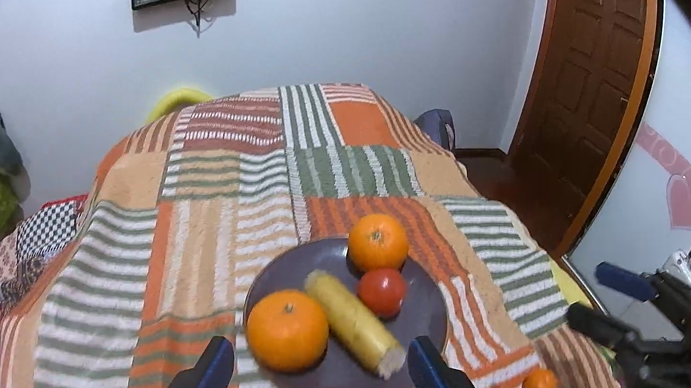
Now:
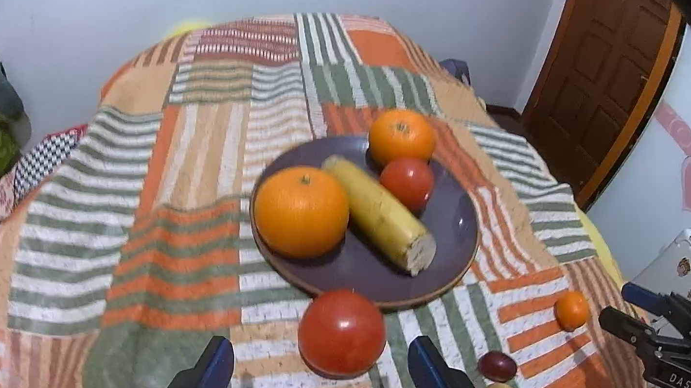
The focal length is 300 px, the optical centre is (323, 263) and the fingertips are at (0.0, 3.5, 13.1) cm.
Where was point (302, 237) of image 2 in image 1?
[289, 358]
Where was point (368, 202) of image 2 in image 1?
[345, 321]
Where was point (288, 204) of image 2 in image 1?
[275, 332]
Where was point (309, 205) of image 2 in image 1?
[292, 332]
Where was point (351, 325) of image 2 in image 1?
out of view
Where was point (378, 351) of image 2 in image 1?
out of view
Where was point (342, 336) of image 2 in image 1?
out of view
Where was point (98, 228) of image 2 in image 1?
[109, 331]
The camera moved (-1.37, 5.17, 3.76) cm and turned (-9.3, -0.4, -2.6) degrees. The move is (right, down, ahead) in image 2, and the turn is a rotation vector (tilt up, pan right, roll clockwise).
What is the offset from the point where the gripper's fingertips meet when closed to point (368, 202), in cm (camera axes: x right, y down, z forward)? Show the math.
In image 1: (345, 321)
Lens distortion: small
Corrected for the turn = (345, 321) rotated by (9.3, 0.4, 2.6) degrees = (345, 273)
Parallax in y = 273 − 202 = 71 px
Pixels from centre = 273 − 263 = 10 px
Depth = (focal length × move down − pixels from centre × move ahead) ÷ parallax = (300 × 5.17 − 10 × 3.76) ÷ 71 = (1551 − 37.6) ÷ 71 = 1513.4 ÷ 71 = 21.3 cm
Right of the camera = (x − centre x) × depth ÷ focal length = (368 − 323) × 21.3 ÷ 300 = 3.2 cm
Down from the camera = (y − centre y) × depth ÷ focal length = (202 − 263) × 21.3 ÷ 300 = -4.3 cm
From the fingertips = (right, down, depth) − fingertips = (3.2, -4.3, 21.3) − (0.0, 3.5, 13.1) = (3.2, -7.8, 8.2) cm
Between the fingers? no
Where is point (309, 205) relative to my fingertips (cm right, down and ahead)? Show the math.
In image 1: (292, 332)
Lens distortion: small
Corrected for the turn = (292, 332) rotated by (9.3, 0.4, 2.6) degrees = (293, 281)
Parallax in y = 281 − 205 = 76 px
Pixels from centre = 281 − 263 = 18 px
Depth = (focal length × move down − pixels from centre × move ahead) ÷ parallax = (300 × 5.17 − 18 × 3.76) ÷ 76 = (1551 − 67.68) ÷ 76 = 1483.32 ÷ 76 = 19.5 cm
Right of the camera = (x − centre x) × depth ÷ focal length = (309 − 323) × 19.5 ÷ 300 = -0.9 cm
Down from the camera = (y − centre y) × depth ÷ focal length = (205 − 263) × 19.5 ÷ 300 = -3.8 cm
From the fingertips = (right, down, depth) − fingertips = (-0.9, -3.8, 19.5) − (0.0, 3.5, 13.1) = (-0.9, -7.3, 6.4) cm
Between the fingers? no
